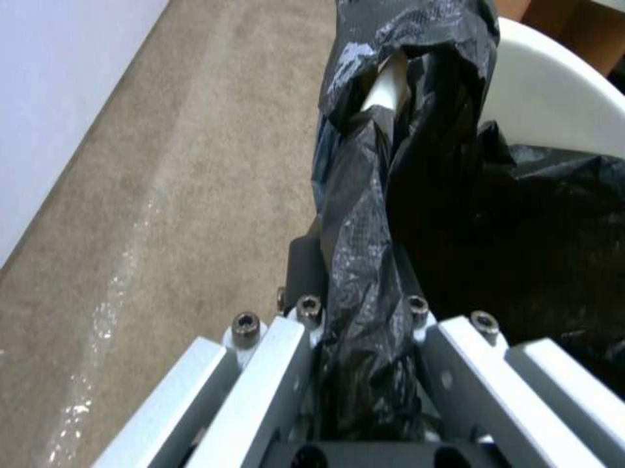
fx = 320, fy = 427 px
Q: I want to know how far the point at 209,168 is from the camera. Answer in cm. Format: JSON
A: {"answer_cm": 68.0}
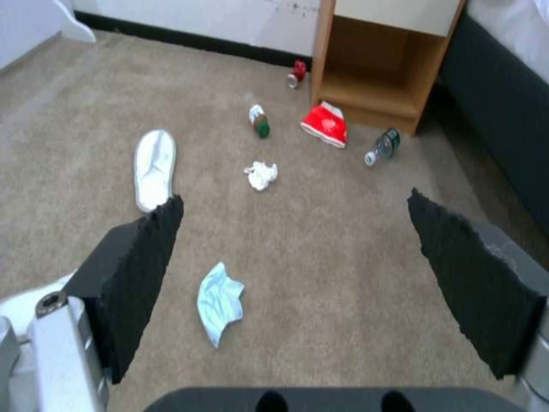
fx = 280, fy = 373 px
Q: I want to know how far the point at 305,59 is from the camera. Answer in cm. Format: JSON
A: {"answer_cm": 126.4}
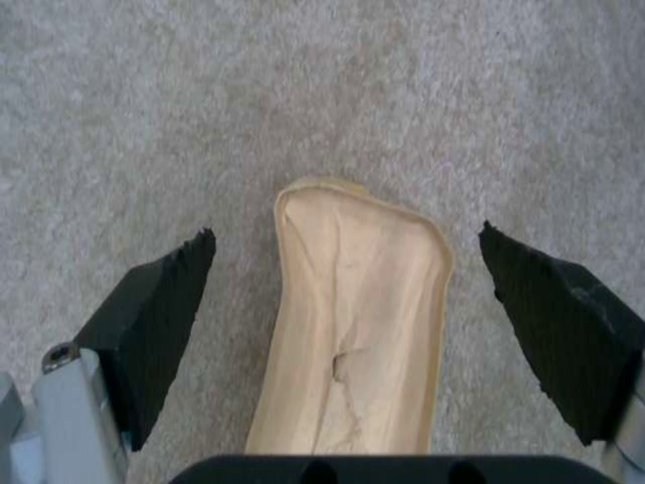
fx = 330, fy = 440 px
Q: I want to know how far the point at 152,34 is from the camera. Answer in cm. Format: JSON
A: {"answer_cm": 19.2}
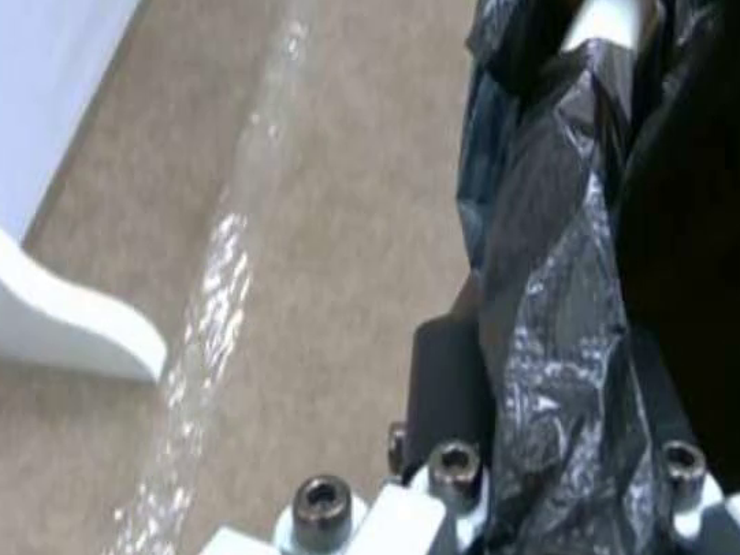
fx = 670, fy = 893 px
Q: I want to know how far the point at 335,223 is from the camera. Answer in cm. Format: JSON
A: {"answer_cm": 63.5}
